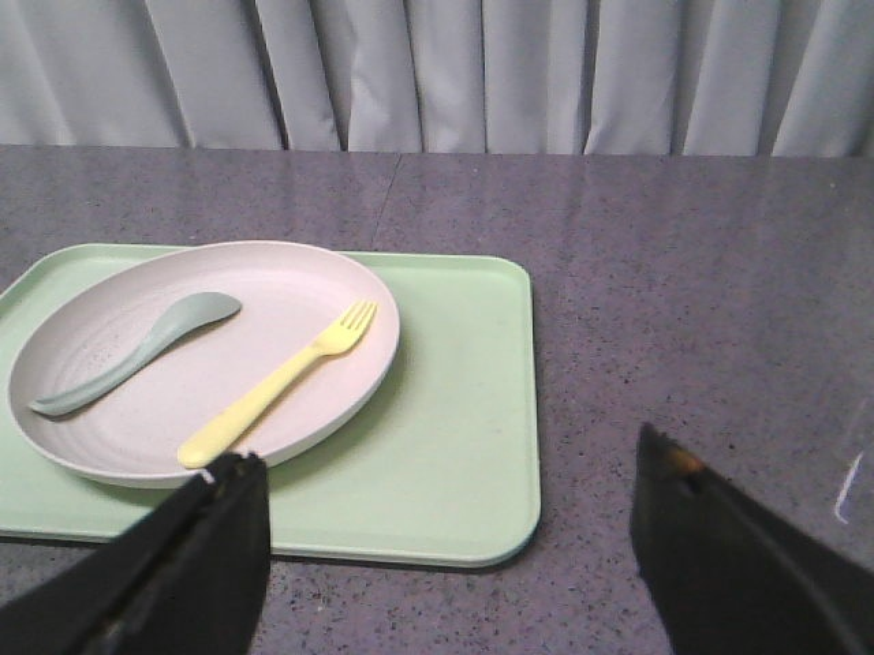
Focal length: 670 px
Fingertips to the tray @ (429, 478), what's the distance?
My estimate: 0.244 meters.
Is the pale-yellow plastic fork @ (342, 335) on the left or right of the gripper as seen in the photo?
It's left for the pale-yellow plastic fork.
how far ahead along the gripper direction is the smooth grey-green spoon
I'd say 0.327 meters.
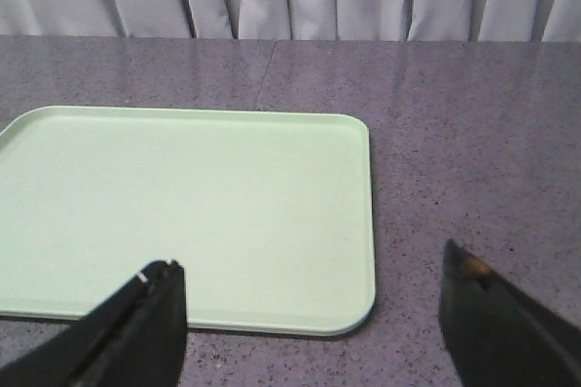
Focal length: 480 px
Fingertips to the tray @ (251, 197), what's the distance?
My estimate: 0.310 meters.
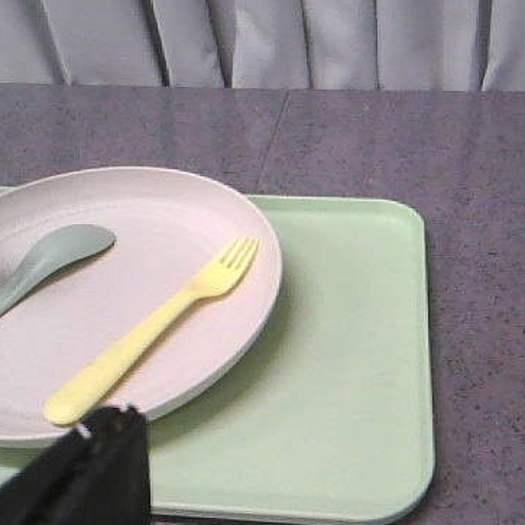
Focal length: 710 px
Fingertips to the grey-green spoon, what's the distance?
My estimate: 0.391 meters.
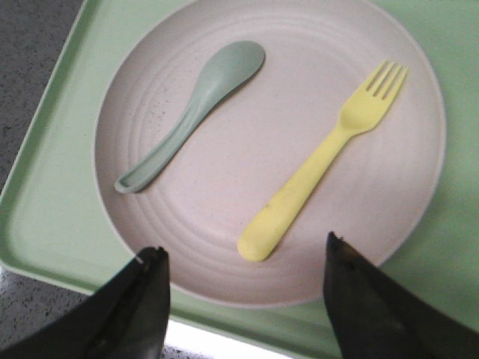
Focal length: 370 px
Fingertips to the smooth grey-green spoon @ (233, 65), what's the distance?
My estimate: 0.185 meters.
